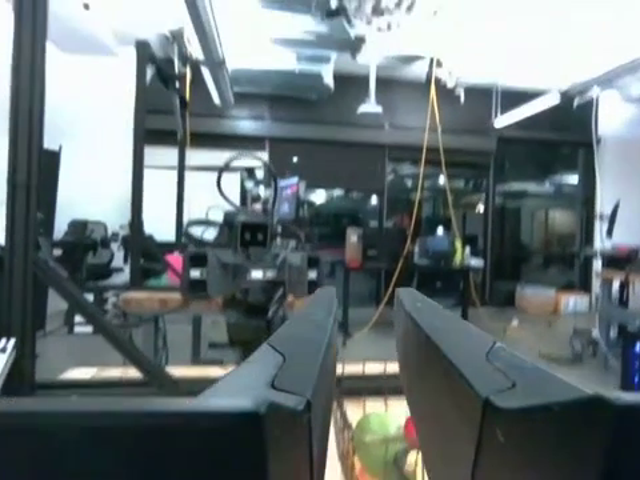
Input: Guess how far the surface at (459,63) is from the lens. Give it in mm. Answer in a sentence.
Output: From where the picture was taken, the surface at (459,63) is about 4797 millimeters away.
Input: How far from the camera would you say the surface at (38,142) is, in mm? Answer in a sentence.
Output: The surface at (38,142) lies at roughly 698 millimeters from the camera.
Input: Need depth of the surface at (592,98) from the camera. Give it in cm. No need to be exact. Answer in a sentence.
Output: From the lens, the surface at (592,98) is about 495 centimeters away.
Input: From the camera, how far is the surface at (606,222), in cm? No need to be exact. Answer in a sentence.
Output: The distance from the camera to the surface at (606,222) is 428 centimeters.
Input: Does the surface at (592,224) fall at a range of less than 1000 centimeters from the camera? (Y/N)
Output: Y.
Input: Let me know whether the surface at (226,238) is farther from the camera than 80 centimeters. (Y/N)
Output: N.
